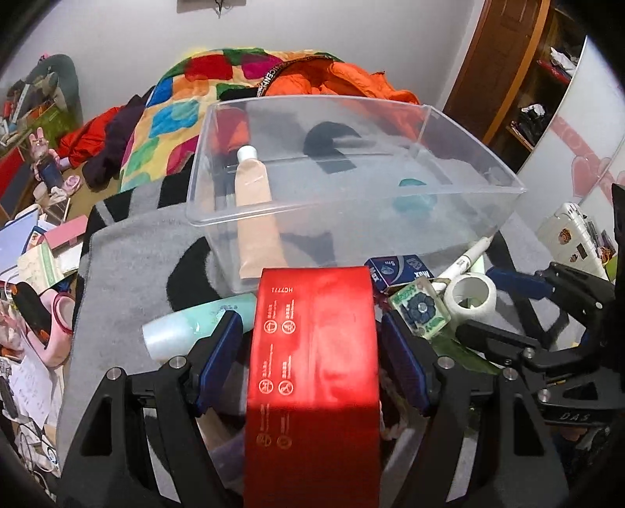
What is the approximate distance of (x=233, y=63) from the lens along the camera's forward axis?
0.558 meters

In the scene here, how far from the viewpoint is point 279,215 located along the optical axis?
10.4 centimetres

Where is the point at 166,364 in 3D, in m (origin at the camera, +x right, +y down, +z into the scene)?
(-0.053, 0.041, 0.069)

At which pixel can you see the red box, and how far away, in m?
(313,371), 0.090 m

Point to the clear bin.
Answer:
(351, 219)

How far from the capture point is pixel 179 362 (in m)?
0.071

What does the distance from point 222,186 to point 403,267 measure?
0.556 ft

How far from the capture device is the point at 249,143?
0.222 metres

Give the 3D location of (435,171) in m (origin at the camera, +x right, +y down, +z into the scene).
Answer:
(0.153, -0.101, 0.259)

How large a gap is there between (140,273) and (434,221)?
0.705 feet

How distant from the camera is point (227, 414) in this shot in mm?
102

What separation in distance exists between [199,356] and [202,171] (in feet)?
0.302

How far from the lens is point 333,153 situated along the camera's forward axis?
0.258 meters

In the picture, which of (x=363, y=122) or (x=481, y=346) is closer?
(x=481, y=346)

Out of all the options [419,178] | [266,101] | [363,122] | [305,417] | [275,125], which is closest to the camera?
[305,417]

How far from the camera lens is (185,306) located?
136mm

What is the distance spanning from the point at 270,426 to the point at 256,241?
8.5 centimetres

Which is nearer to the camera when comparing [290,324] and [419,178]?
[290,324]

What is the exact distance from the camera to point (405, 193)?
11.6 cm
